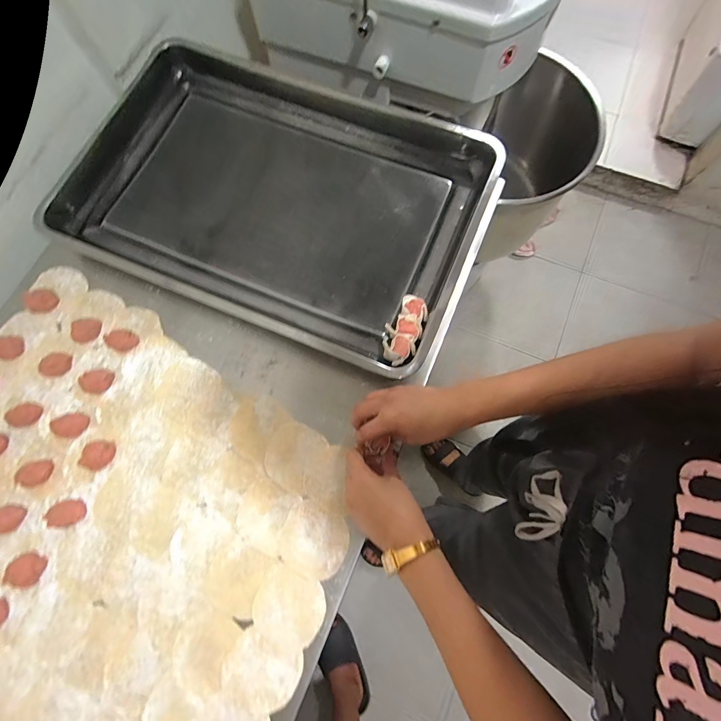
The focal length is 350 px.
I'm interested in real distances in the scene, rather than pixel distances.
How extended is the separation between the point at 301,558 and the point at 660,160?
5.790 ft

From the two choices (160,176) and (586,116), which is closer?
(160,176)

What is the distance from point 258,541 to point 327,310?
1.002 ft

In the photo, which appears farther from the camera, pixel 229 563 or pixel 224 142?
pixel 224 142

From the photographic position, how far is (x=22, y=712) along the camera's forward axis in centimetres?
38.1

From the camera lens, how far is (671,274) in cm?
130.9

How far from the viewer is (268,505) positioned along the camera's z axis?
0.43 meters

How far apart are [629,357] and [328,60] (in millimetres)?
753

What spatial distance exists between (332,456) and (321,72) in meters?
0.75

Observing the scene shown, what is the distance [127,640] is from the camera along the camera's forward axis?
1.301 feet

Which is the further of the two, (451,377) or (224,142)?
(451,377)

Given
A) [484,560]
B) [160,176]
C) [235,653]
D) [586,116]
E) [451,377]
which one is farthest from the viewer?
[451,377]

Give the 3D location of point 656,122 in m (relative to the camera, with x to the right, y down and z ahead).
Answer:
(1.078, -0.865, 1.288)

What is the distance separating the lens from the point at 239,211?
1.787 feet

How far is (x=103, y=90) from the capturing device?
55.9 centimetres

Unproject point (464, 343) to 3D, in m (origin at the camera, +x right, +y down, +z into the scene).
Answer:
(0.383, -0.062, 1.299)

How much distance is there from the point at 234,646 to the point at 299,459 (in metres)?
0.21

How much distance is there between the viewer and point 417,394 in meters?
0.39

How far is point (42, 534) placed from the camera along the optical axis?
1.399ft

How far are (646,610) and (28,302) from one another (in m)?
0.72

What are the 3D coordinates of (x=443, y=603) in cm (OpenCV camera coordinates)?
(7.2, 21.0, 30.6)

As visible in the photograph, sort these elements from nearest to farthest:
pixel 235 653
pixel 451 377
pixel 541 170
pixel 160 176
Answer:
pixel 235 653
pixel 160 176
pixel 541 170
pixel 451 377

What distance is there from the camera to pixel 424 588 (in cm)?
32.0
